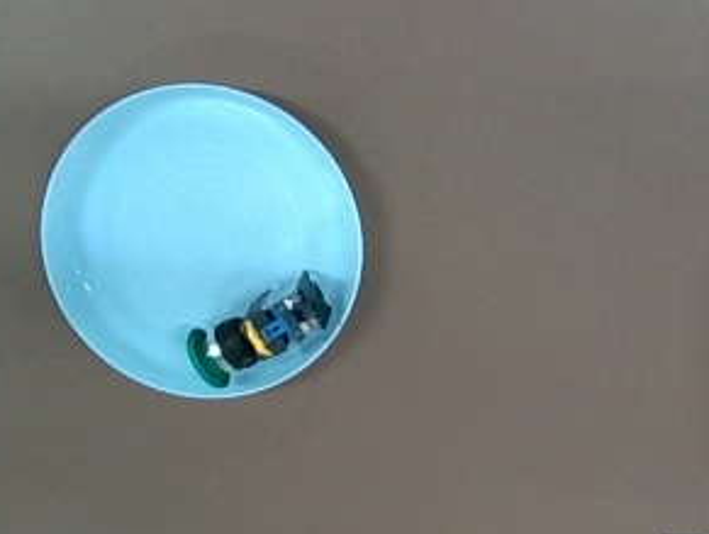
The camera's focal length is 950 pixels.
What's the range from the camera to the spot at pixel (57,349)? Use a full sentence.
From the lens, the spot at pixel (57,349) is about 59.7 cm away.
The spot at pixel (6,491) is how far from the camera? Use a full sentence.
Relative to the camera, the spot at pixel (6,491) sits at a depth of 62.6 cm.
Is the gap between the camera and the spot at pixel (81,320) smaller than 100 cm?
yes
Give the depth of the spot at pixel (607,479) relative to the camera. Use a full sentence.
The camera depth at the spot at pixel (607,479) is 57.3 cm.
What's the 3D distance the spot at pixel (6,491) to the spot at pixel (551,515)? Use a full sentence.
The 3D distance between the spot at pixel (6,491) and the spot at pixel (551,515) comes to 34.3 cm.
